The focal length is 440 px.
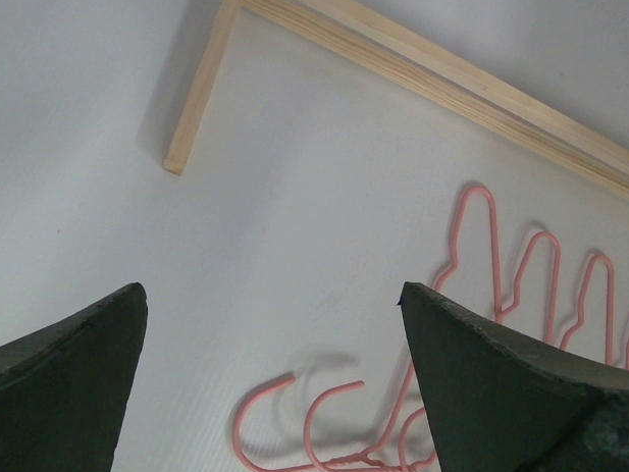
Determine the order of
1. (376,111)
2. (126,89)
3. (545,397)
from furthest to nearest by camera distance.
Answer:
(376,111), (126,89), (545,397)

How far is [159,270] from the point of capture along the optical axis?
261mm

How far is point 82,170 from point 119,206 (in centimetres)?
3.0

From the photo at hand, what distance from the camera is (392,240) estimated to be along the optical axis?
0.33 meters

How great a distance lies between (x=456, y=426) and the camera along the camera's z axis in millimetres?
108

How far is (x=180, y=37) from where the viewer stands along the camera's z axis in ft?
0.94

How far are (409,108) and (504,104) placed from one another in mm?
69

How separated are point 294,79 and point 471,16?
0.629ft

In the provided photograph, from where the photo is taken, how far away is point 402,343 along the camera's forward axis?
325 millimetres

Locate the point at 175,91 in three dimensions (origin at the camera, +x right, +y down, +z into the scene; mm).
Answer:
(-91, -95, 281)

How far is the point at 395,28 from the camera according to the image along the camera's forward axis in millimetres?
307

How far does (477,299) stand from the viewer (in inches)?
14.15

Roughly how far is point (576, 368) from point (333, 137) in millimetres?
264

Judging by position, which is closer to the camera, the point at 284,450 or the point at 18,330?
the point at 18,330

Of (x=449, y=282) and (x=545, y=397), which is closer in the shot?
(x=545, y=397)

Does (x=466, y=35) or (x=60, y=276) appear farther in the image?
(x=466, y=35)

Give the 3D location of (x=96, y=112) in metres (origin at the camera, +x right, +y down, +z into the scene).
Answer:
(-0.134, -0.076, 0.258)

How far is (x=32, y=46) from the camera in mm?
248

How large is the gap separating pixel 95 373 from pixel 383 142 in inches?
11.12

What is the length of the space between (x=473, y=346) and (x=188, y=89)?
251mm

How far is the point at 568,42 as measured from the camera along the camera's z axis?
450mm

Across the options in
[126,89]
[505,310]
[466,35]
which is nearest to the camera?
[126,89]

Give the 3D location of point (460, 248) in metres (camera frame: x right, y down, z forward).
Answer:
(0.115, 0.010, 0.359)
